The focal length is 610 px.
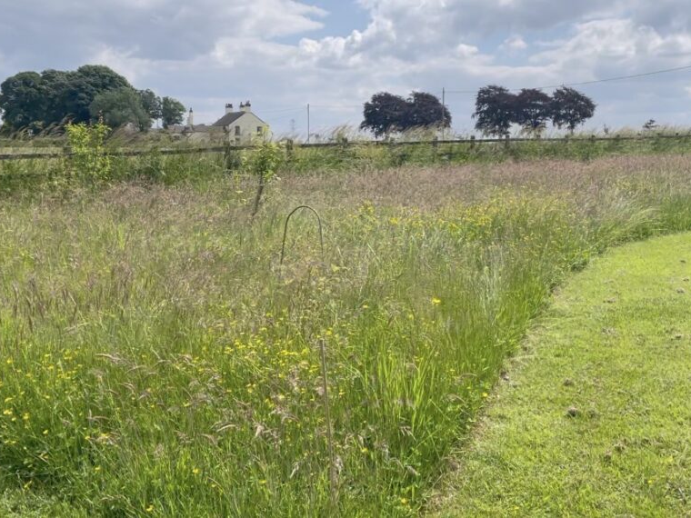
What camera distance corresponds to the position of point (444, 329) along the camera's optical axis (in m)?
3.71

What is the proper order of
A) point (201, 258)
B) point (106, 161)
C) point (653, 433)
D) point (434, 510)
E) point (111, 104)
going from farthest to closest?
point (111, 104), point (106, 161), point (201, 258), point (653, 433), point (434, 510)

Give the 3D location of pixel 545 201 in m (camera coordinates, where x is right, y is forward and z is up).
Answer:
(2.64, 7.97, 0.76)

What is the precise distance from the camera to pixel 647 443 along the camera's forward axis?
3.04 m

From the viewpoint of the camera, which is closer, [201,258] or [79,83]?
[201,258]

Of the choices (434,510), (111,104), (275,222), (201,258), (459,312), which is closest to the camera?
(434,510)

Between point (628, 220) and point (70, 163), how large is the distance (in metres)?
9.29

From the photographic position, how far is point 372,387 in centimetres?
303

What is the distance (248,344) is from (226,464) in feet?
2.54

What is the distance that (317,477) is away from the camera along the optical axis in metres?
2.41

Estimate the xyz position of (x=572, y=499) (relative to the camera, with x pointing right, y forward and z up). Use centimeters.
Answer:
(101, 267, -107)

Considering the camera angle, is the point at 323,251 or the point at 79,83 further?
the point at 79,83

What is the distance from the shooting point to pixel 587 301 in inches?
217

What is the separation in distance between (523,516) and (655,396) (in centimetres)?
144

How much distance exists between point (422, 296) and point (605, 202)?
5821 millimetres

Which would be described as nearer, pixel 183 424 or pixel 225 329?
pixel 183 424

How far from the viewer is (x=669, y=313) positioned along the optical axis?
5053 mm

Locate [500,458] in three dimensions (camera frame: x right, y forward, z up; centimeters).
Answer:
(77, 298, -99)

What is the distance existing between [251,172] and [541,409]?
7.50 meters

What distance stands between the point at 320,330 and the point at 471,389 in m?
0.92

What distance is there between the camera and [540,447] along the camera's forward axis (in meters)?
3.06

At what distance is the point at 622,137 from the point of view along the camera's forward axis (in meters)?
23.2

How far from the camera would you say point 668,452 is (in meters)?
2.97
